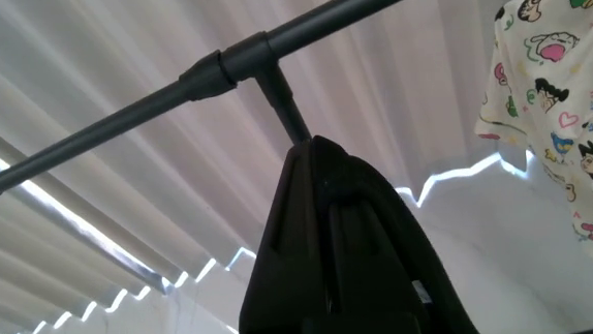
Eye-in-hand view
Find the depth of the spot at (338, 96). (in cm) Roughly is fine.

108cm

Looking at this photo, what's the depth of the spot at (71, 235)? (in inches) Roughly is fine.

49in

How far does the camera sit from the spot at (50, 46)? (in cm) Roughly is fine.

80cm

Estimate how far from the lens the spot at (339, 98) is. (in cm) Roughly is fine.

108cm

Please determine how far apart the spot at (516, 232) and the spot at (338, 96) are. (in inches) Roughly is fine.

30in

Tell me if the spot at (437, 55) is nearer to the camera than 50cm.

no

